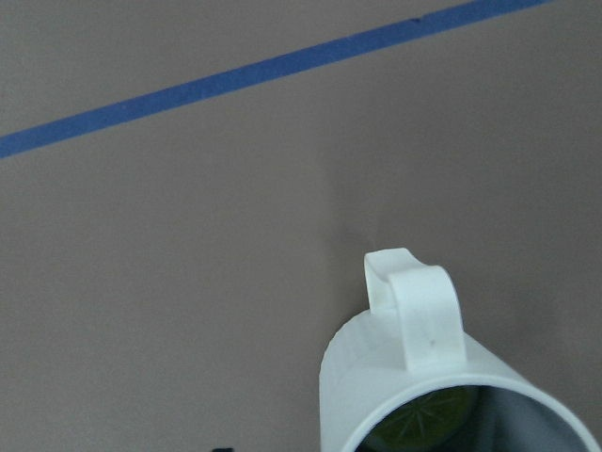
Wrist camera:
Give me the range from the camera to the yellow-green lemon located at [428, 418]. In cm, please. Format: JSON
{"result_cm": 20.0}
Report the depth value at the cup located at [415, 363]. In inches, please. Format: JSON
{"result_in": 5.3}
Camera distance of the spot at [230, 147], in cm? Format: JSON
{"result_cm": 21.0}
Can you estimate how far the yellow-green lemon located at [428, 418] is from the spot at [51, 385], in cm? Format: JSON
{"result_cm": 18.4}
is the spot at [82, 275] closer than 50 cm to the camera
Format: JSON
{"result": true}
